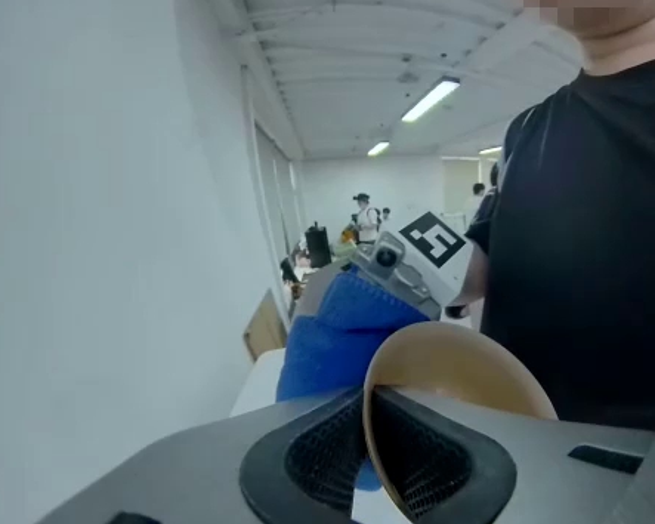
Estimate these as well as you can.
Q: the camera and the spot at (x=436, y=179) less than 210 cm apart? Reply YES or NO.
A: NO
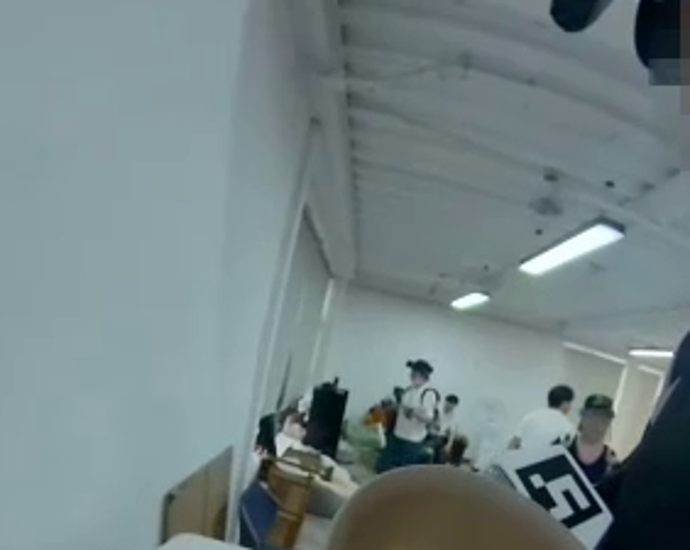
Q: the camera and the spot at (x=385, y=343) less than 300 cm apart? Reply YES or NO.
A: NO
